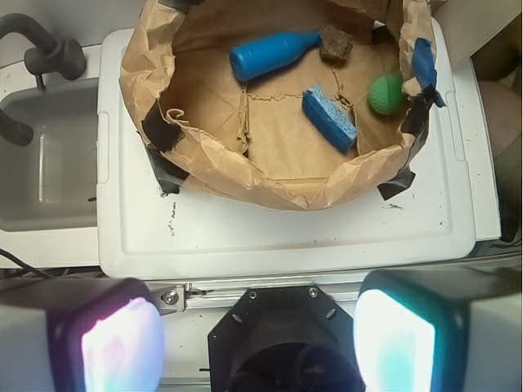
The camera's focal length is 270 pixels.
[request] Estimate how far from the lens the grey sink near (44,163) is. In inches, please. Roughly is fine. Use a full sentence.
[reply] The grey sink near (44,163) lies at roughly 15 in from the camera.
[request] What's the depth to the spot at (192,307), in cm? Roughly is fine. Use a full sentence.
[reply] Measured from the camera, the spot at (192,307) is 28 cm away.
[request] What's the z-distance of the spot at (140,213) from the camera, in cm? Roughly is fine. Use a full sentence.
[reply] The camera is separated from the spot at (140,213) by 29 cm.
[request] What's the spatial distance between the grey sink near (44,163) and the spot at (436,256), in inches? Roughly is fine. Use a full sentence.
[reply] The vector from the grey sink near (44,163) to the spot at (436,256) has a length of 20 in.
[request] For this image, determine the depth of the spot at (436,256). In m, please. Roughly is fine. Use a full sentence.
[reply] The spot at (436,256) is at a depth of 0.28 m.
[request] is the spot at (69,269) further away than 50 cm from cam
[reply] No.
